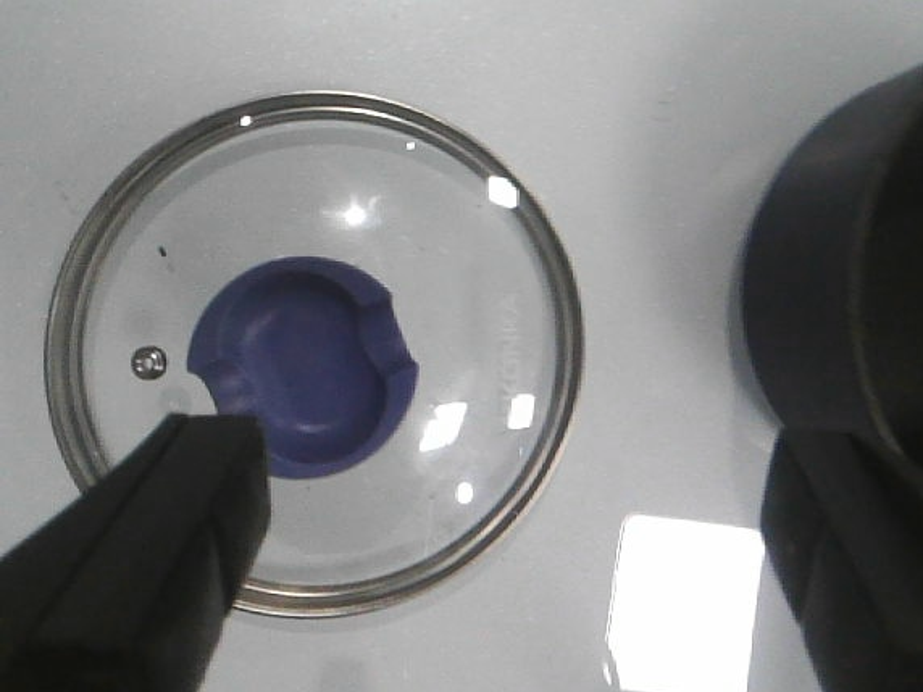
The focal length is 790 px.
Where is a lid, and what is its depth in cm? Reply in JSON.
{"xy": [320, 265], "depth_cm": 21.4}
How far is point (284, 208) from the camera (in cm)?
27.1
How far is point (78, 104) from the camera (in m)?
0.263
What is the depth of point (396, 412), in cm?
21.9
